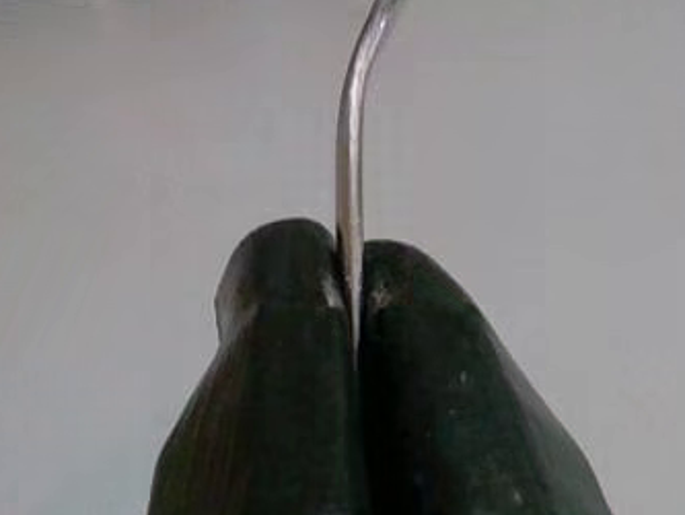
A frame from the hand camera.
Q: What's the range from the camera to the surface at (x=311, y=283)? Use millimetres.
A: It's about 79 millimetres away.
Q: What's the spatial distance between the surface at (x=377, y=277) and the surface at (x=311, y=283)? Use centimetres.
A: Looks like 0.9 centimetres.
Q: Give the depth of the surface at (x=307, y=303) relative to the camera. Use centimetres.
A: Around 7.6 centimetres.
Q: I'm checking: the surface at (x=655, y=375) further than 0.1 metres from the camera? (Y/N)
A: Y.
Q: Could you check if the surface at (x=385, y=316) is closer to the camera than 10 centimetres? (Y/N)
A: Y.
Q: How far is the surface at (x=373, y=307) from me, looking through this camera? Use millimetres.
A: Looks like 81 millimetres.
